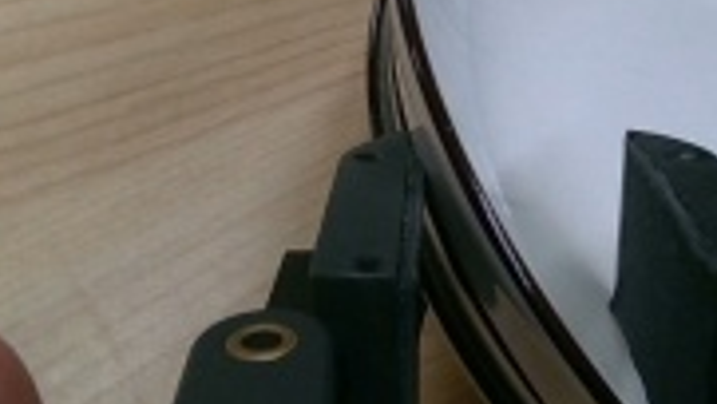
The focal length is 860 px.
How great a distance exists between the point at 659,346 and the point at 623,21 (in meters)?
0.103

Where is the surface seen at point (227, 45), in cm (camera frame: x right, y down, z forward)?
(-2.5, -3.1, 16.9)

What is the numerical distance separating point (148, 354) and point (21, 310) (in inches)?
0.78

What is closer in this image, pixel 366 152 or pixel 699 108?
pixel 366 152

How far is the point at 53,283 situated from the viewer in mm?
138

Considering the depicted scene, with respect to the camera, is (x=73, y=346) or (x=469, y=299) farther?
(x=73, y=346)

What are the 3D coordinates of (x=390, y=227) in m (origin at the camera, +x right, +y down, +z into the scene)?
(0.003, 0.002, 0.080)

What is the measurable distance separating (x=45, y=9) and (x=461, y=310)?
0.110 m

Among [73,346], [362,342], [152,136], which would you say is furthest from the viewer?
[152,136]

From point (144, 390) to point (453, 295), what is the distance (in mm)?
62

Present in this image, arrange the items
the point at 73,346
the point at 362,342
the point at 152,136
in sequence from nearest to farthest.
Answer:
the point at 362,342
the point at 73,346
the point at 152,136

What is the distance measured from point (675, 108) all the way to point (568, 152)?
37 mm

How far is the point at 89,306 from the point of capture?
138 millimetres

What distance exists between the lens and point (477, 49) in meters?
0.140

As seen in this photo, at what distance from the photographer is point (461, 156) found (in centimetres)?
8.7

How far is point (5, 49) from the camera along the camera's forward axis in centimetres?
15.7

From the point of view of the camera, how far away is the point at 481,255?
0.084 meters

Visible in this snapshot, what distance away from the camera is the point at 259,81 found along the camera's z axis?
6.54 inches

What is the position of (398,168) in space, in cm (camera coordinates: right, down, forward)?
(0.4, -0.4, 9.0)

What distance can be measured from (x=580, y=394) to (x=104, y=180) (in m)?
0.097

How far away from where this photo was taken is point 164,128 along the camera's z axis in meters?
0.156

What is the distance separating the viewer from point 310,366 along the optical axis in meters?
0.067

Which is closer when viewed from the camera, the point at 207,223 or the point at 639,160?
the point at 639,160
